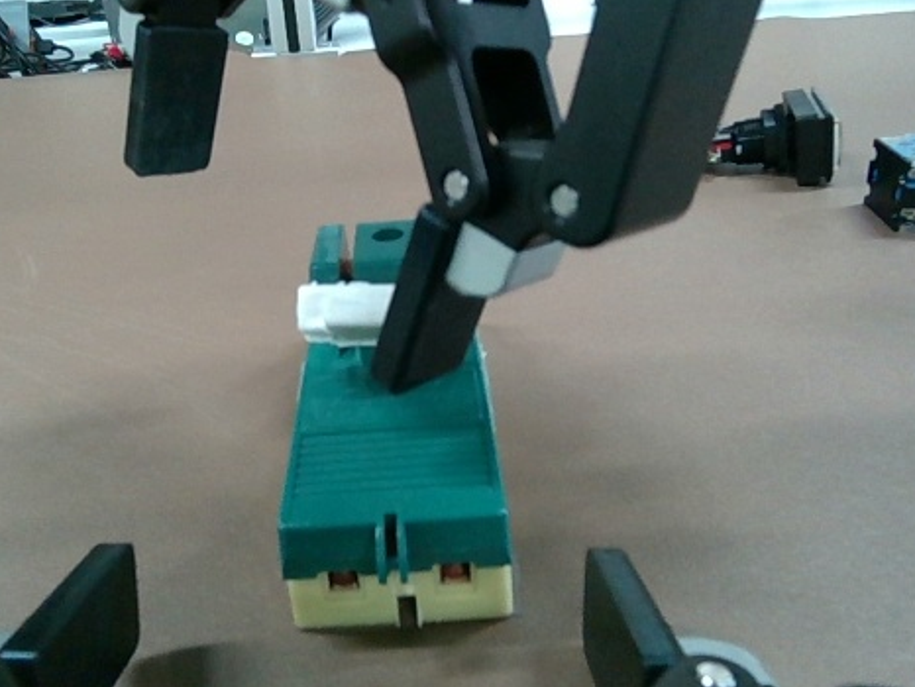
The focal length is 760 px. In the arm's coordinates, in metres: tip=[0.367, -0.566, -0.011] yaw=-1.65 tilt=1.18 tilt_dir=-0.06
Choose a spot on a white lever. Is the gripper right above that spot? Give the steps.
White lever: at (350, 311)
Spot straight below the gripper: (360, 590)
Error right in the image: about 0.002 m
Error up in the image: about 0.029 m
Image right, in the arm's axes = (cos(yaw), sin(yaw)) = (cos(-1.65), sin(-1.65)) = (-0.079, -0.997)
Image up, in the arm's axes = (-sin(yaw), cos(yaw)) = (0.997, -0.079)
Move = error right * image right + error up * image up = 0.002 * (-0.079, -0.997) + 0.029 * (0.997, -0.079) = (0.029, -0.004) m
Target = tip + move = (0.367, -0.566) + (0.029, -0.004) = (0.396, -0.570) m
Length of the move = sqrt(0.029^2 + (-0.004)^2) = 0.029 m
Lined up (within 0.02 m)? 0.029 >= 0.02, so no
